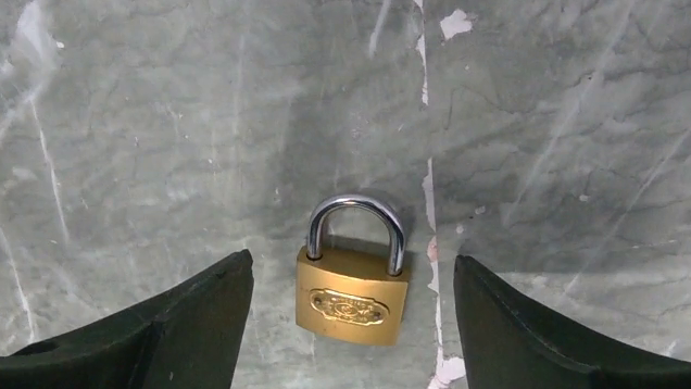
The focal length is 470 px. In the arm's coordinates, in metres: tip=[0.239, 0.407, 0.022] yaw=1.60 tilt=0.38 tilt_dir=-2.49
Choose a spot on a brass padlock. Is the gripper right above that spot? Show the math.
Brass padlock: at (352, 283)
Going straight down, the gripper lands at: (351, 261)
Offset right in the image: about 0.001 m
Offset up in the image: about -0.005 m
Image right, in the arm's axes = (cos(yaw), sin(yaw)) = (cos(1.60), sin(1.60)) = (-0.029, 1.000)
Image up, in the arm's axes = (-sin(yaw), cos(yaw)) = (-1.000, -0.029)
Move = offset right * image right + offset up * image up = 0.001 * (-0.029, 1.000) + (-0.005) * (-1.000, -0.029) = (0.005, 0.001) m
Goal = tip + move = (0.239, 0.407) + (0.005, 0.001) = (0.244, 0.408) m
Distance to move = sqrt(0.005^2 + 0.001^2) = 0.005 m
Lined up (within 0.02 m)? 0.005 < 0.02, so yes
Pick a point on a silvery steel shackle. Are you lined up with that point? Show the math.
Silvery steel shackle: at (339, 201)
Going straight down, the gripper lands at: (351, 261)
Offset right in the image: about -0.005 m
Offset up in the image: about 0.018 m
Image right, in the arm's axes = (cos(yaw), sin(yaw)) = (cos(1.60), sin(1.60)) = (-0.029, 1.000)
Image up, in the arm's axes = (-sin(yaw), cos(yaw)) = (-1.000, -0.029)
Move = offset right * image right + offset up * image up = -0.005 * (-0.029, 1.000) + 0.018 * (-1.000, -0.029) = (-0.018, -0.006) m
Goal = tip + move = (0.239, 0.407) + (-0.018, -0.006) = (0.221, 0.401) m
Distance to move = sqrt((-0.018)^2 + (-0.006)^2) = 0.019 m
Lined up (within 0.02 m)? 0.019 < 0.02, so yes
